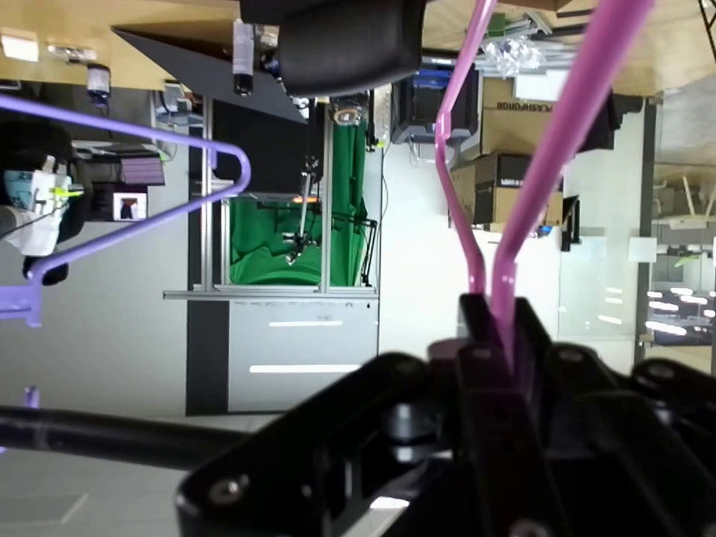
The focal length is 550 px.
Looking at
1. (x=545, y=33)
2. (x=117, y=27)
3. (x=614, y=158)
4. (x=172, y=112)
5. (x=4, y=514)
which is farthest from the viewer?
(x=614, y=158)

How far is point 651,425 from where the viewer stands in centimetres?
9.2

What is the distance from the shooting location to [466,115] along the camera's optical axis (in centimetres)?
382.5

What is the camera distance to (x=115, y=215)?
13.554 feet

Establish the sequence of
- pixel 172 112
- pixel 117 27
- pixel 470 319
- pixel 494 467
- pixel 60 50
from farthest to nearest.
pixel 172 112, pixel 60 50, pixel 117 27, pixel 470 319, pixel 494 467

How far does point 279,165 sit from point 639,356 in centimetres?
371.3

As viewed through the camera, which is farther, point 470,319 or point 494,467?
point 470,319

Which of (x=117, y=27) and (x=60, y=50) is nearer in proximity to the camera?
(x=117, y=27)

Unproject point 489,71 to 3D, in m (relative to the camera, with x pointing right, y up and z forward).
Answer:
(0.894, 1.338, 3.664)

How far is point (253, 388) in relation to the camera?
441.8 centimetres

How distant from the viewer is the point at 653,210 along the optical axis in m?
4.514

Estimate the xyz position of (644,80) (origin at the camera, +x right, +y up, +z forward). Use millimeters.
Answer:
(2210, 1457, 4094)

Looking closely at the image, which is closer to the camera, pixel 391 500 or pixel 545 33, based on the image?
pixel 391 500

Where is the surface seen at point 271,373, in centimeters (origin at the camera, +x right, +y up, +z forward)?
(-68.5, -83.5, 441.4)

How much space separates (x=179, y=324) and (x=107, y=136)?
4.712 ft

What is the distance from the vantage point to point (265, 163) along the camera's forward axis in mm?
2626

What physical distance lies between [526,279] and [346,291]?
5.336 feet

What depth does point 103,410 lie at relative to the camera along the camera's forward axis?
170.64 inches

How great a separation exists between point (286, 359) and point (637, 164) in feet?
10.943

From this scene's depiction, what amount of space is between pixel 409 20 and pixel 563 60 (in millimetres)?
3241

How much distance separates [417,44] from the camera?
0.779 meters

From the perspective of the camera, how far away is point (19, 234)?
1642mm

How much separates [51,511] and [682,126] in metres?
4.940
